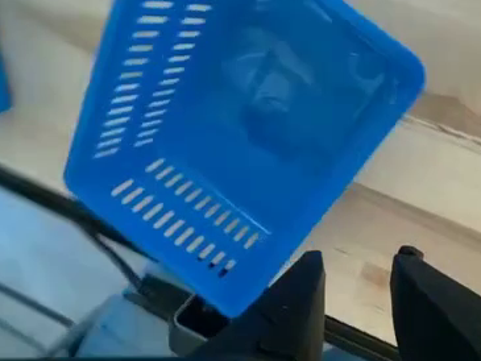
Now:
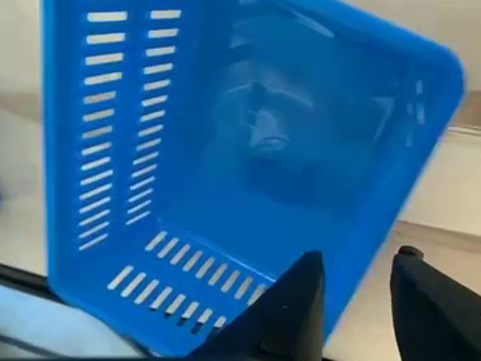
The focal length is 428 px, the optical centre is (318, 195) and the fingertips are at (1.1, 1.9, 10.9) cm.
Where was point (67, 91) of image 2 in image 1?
[124, 23]
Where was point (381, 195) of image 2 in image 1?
[346, 162]
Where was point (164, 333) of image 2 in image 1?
[154, 240]
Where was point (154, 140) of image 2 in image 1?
[174, 79]
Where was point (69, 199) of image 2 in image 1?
[99, 112]
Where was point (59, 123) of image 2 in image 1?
[111, 47]
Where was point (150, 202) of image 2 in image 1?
[157, 131]
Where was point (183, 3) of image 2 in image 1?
out of view
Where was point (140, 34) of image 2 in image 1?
out of view
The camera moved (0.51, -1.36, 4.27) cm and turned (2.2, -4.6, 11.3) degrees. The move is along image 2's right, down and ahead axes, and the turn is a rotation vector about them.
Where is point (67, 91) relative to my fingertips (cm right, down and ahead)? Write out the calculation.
Match in image 1: (124, 23)
Lens distortion: small
Without the rotation = (124, 23) rotated by (-2.2, 4.6, -11.3) degrees = (139, 83)
Disparity in x = 139 − 67 = 72 px
Pixels from centre = 139 − 318 = -179 px
Depth = (focal length × move right − pixels from centre × move ahead) / disparity = (428 × 0.51 − (-179) × 4.27) / 72 = (218.28 − (-764.33)) / 72 = 982.61 / 72 = 13.6 cm
Right of the camera = (x − centre x) × depth / focal length = (67 − 318) × 13.6 / 428 = -8.0 cm
Down from the camera = (y − centre y) × depth / focal length = (91 − 195) × 13.6 / 428 = -3.3 cm
From the fingertips = (right, down, depth) − fingertips = (-8.0, -3.3, 13.6) − (1.1, 1.9, 10.9) = (-9.1, -5.2, 2.7) cm
If I closed now, would that point be between the fingertips? no
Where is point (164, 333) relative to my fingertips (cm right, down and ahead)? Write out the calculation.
Match in image 1: (154, 240)
Lens distortion: small
Without the rotation = (154, 240) rotated by (-2.2, 4.6, -11.3) degrees = (204, 283)
Disparity in y = 283 − 333 = -50 px
Pixels from centre = 283 − 195 = 88 px
Depth = (focal length × move down − pixels from centre × move ahead) / disparity = (428 × (-1.36) − 88 × 4.27) / (-50) = (-582.08 − 375.76) / (-50) = -957.84 / (-50) = 19.2 cm
Right of the camera = (x − centre x) × depth / focal length = (164 − 318) × 19.2 / 428 = -6.9 cm
Down from the camera = (y − centre y) × depth / focal length = (333 − 195) × 19.2 / 428 = 6.2 cm
From the fingertips = (right, down, depth) − fingertips = (-6.9, 6.2, 19.2) − (1.1, 1.9, 10.9) = (-8.0, 4.3, 8.3) cm
If I closed now, would that point be between the fingertips? no
